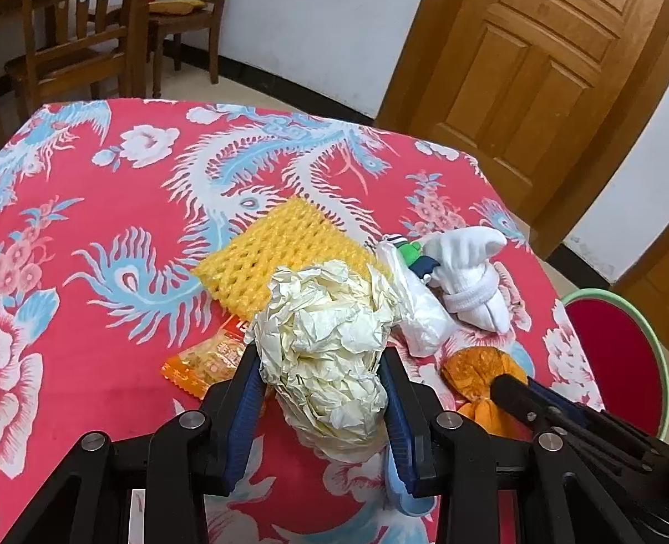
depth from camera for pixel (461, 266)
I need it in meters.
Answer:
Roughly 0.211 meters from the viewpoint.
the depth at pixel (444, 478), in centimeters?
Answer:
Around 6.3 centimeters.
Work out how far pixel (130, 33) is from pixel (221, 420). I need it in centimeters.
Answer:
My estimate is 120.1 centimeters.
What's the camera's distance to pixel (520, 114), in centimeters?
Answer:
124.4 centimeters from the camera.
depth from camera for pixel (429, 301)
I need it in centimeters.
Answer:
Close to 20.1 centimeters.
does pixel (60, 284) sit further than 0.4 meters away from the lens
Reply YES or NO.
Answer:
NO
